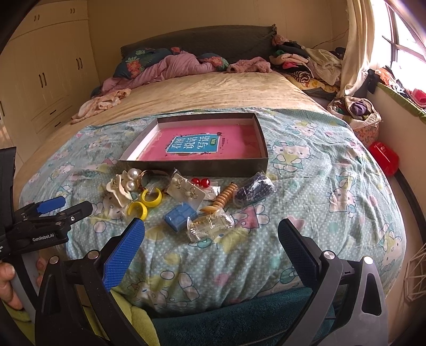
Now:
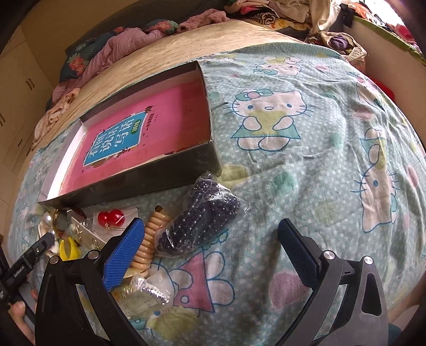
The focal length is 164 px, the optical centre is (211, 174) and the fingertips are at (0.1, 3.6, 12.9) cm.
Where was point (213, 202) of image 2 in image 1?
[263, 182]
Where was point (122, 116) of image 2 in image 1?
[196, 131]
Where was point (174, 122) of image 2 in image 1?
[240, 146]
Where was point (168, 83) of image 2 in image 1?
[231, 121]
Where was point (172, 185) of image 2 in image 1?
[238, 175]
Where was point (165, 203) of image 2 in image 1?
[235, 182]
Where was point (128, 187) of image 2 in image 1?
[211, 170]
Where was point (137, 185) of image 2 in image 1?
[217, 171]
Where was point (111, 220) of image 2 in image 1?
[202, 183]
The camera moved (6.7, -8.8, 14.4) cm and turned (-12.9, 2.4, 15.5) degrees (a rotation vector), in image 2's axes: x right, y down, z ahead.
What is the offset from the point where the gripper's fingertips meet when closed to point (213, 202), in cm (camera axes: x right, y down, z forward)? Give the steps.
Same point in image 1: (263, 182)
Lens distortion: small
Corrected for the turn = (263, 182) rotated by (12.9, -2.4, -15.5) degrees = (252, 132)
Shift in y = 132 - 202 = -70 px
Pixels from centre = 132 - 174 = -42 px
Depth = (focal length * move down - pixels from centre * move ahead) / shift = (164 * (-8.8) - (-42) * 14.4) / (-70) = (-1443.2 - (-604.8)) / (-70) = -838.4 / (-70) = 12.0 cm
Right of the camera = (x - centre x) * depth / focal length = (213 - 211) * 12.0 / 164 = 0.1 cm
Down from the camera = (y - centre y) * depth / focal length = (202 - 174) * 12.0 / 164 = 2.0 cm
From the fingertips = (right, down, depth) - fingertips = (0.1, 2.0, 12.0) - (0.1, 3.6, 12.9) = (0.0, -1.6, -0.9) cm
Between the fingers? no
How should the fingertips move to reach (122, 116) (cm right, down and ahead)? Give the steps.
Same point in image 1: (196, 131)
Lens distortion: too large to triangulate
Depth by eye: about 26.2 cm
Right of the camera: about -16.9 cm
Down from the camera: about -10.9 cm
From the fingertips = (right, down, depth) - fingertips = (-16.9, -10.9, 26.2) - (0.1, 3.6, 12.9) = (-17.0, -14.5, 13.3) cm
Between the fingers? no
